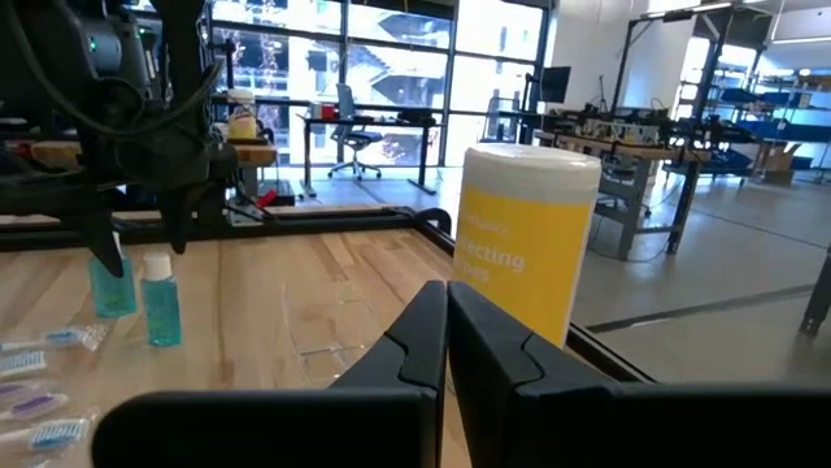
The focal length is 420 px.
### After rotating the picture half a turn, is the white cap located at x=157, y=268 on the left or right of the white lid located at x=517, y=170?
Right

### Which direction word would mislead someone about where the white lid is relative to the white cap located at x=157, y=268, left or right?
Left

